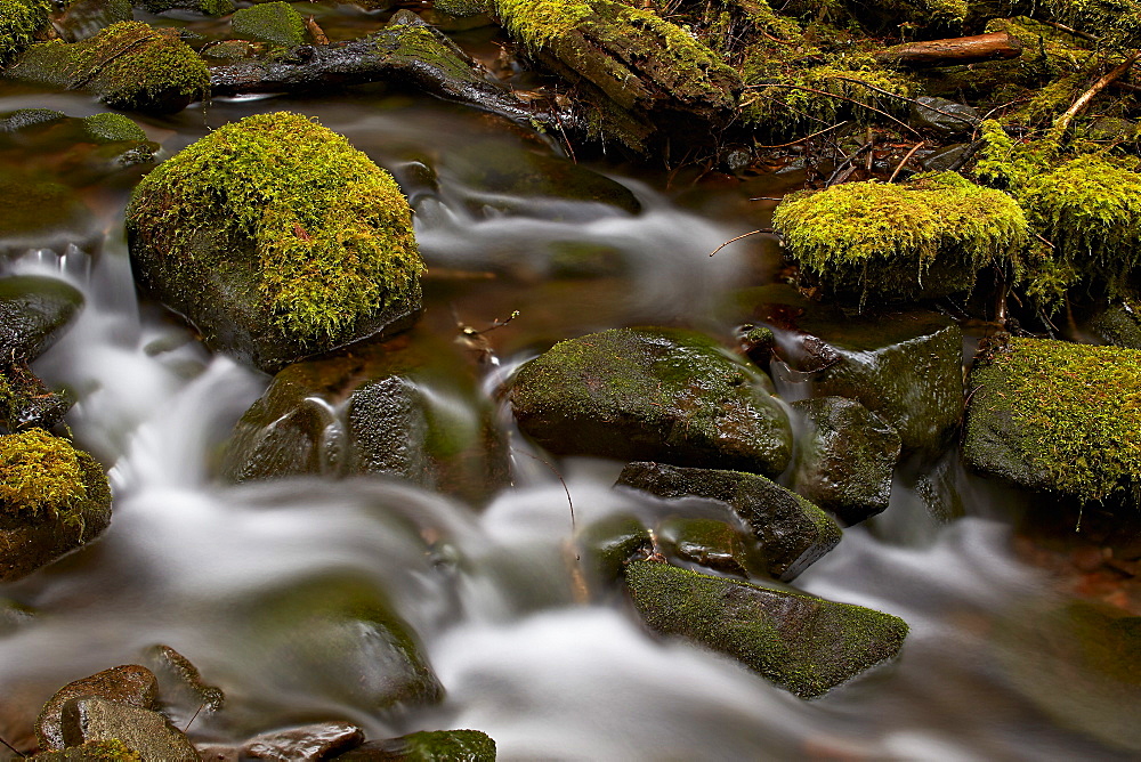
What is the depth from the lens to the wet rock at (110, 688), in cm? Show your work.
Edges: (35, 730), (155, 676)
True span across the view ≈ 41.2 cm
Span in pixels = √((155 - 35)² + (730 - 676)²) = 132 px
Focal length ≈ 780 px
Depth = focal length × true span / span in pixels = 780 × 41.2 / 132 = 243.5 cm
